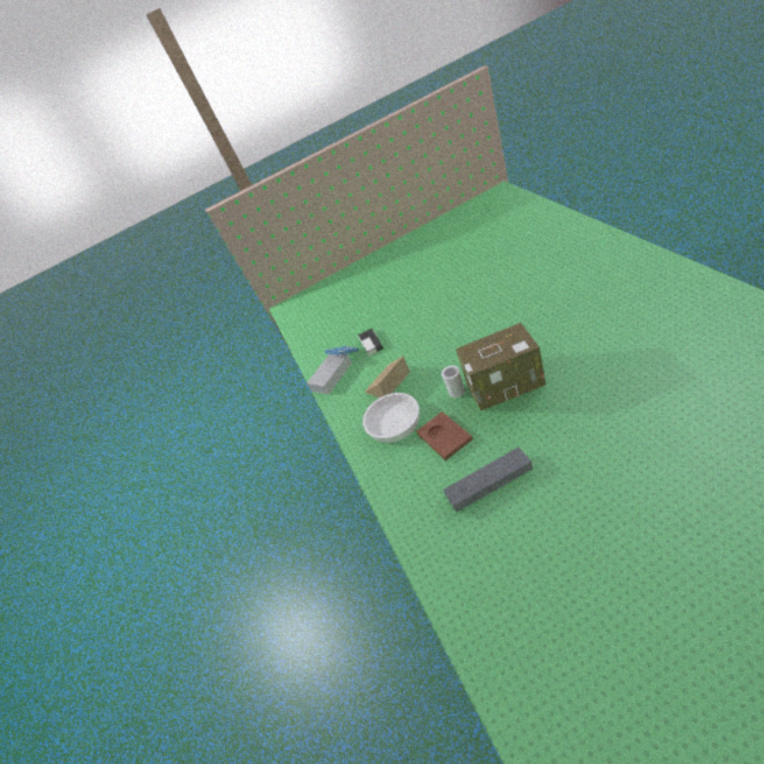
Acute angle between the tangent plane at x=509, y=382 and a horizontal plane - 90°
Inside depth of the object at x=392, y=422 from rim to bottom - 16 mm
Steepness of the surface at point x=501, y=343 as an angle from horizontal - 0°
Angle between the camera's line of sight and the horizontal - 40°
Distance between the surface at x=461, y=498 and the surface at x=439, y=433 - 157 mm
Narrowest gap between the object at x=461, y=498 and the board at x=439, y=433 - 62 mm
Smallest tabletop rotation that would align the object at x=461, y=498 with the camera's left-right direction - 22°
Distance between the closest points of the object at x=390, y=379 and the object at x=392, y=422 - 9 mm
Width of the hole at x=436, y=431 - 31 mm
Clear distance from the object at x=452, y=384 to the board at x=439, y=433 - 44 mm
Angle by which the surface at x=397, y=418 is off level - 0°
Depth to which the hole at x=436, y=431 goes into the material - 7 mm
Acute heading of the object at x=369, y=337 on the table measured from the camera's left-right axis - 71°
